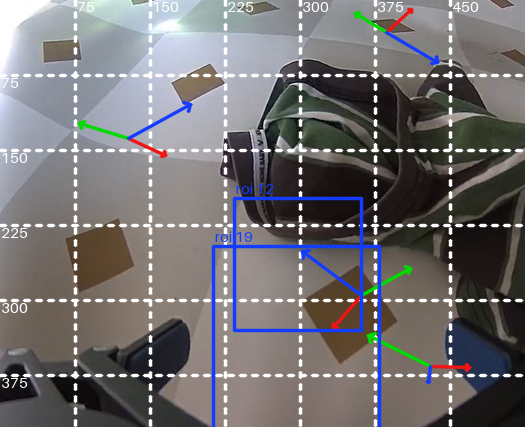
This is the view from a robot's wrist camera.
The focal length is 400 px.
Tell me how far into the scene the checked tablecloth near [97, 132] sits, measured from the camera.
roughly 32 cm
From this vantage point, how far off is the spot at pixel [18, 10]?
roughly 40 cm
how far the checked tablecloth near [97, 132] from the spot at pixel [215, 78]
roughly 12 cm
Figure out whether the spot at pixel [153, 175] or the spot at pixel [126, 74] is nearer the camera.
the spot at pixel [153, 175]
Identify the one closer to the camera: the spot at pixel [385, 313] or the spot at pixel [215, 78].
the spot at pixel [385, 313]
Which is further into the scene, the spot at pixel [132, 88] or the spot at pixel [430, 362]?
the spot at pixel [132, 88]
